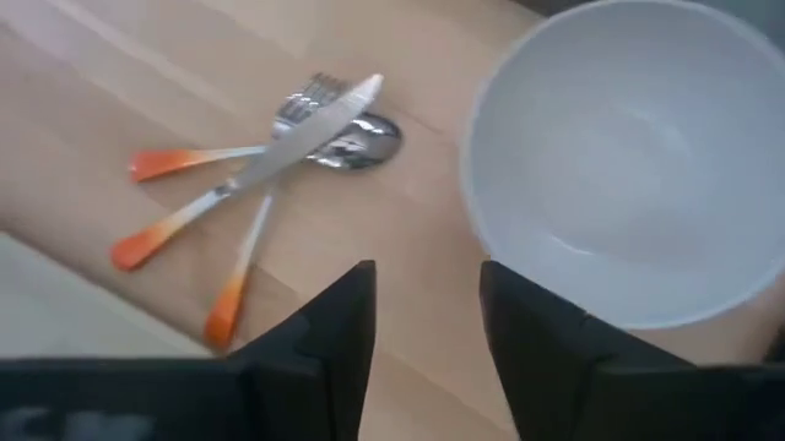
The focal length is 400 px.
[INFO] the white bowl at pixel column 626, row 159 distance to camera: 24.2 centimetres
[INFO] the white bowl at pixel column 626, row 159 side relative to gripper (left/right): Right
